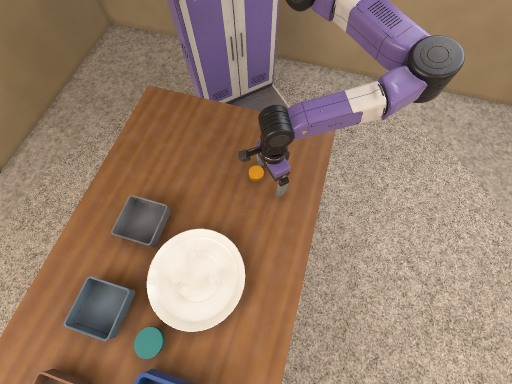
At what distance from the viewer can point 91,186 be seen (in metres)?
0.839

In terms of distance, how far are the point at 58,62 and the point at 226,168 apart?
6.324 ft

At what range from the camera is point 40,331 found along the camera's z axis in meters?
0.682

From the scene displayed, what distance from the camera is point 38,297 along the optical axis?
0.713 meters

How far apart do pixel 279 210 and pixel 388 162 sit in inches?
49.96

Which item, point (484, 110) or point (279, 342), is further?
point (484, 110)

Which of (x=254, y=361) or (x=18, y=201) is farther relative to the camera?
(x=18, y=201)

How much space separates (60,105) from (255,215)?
1.986 meters

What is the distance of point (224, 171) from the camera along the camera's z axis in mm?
857

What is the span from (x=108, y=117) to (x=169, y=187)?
1433mm

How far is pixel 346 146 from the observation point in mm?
1798

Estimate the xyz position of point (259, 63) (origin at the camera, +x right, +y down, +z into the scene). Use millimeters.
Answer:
(20, -747, 1527)

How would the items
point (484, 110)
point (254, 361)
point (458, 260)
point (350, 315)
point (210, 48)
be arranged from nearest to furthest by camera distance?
point (254, 361) → point (210, 48) → point (350, 315) → point (458, 260) → point (484, 110)

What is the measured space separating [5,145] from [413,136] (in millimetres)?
2741

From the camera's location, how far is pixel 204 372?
0.645 meters

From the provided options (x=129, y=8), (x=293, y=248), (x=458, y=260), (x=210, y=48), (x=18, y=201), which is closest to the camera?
(x=293, y=248)

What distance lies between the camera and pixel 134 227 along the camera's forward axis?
2.564 ft

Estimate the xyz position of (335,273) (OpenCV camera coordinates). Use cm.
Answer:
(44.7, 45.8, 147.9)

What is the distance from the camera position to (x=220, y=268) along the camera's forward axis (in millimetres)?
731

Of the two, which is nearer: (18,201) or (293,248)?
(293,248)

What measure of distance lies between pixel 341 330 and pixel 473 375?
0.652 metres

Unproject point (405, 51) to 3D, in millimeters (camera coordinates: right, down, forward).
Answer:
(310, -291, 545)

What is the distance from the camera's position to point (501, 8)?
1.434m
